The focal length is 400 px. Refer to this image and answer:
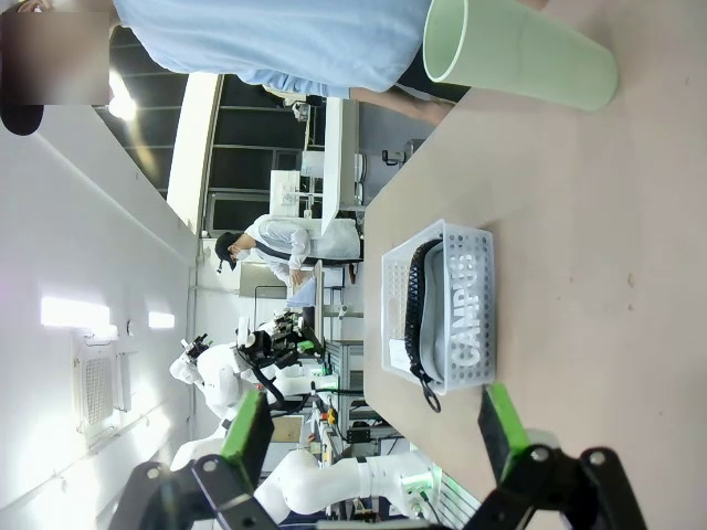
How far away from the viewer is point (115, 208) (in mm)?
3062

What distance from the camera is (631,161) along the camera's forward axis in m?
0.258

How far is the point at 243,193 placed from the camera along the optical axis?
582.1 centimetres

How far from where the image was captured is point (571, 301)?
0.338 meters

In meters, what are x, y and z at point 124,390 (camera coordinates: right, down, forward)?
(-2.128, 1.090, 3.150)

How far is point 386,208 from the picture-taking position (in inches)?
39.60

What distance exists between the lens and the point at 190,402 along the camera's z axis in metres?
5.171

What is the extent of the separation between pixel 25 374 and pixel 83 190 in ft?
4.709

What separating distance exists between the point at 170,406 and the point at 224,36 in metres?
4.787

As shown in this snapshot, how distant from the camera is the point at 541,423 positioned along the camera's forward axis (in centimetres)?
36.5

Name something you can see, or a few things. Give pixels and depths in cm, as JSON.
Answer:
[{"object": "basket", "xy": [468, 314], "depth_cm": 47.6}, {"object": "cup", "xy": [519, 50], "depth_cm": 23.6}]

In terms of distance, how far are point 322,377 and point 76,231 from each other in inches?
82.39

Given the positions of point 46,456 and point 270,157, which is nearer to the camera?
point 46,456

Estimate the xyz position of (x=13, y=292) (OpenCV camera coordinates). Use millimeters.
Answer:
(-1976, 112, 1703)

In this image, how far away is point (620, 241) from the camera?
0.903 feet

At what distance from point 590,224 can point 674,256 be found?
0.100 metres

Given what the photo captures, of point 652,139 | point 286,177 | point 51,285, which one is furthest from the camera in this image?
point 286,177

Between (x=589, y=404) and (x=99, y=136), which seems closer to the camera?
(x=589, y=404)
